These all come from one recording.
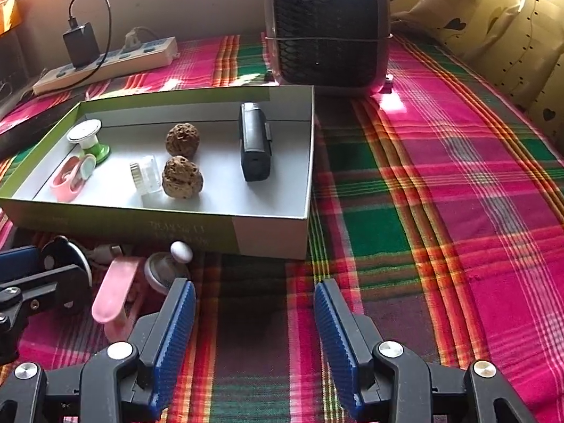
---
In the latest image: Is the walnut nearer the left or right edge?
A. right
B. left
B

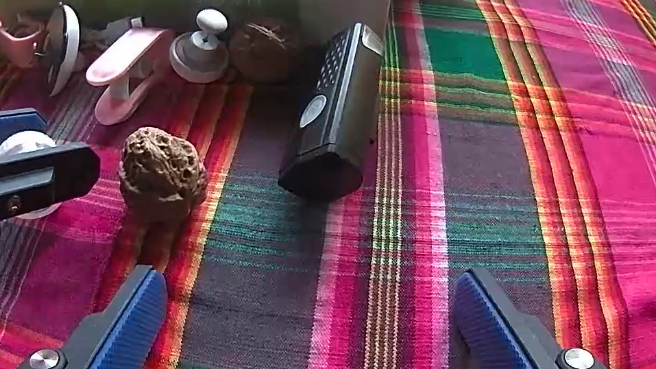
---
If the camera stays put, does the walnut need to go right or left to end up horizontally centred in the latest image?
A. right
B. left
A

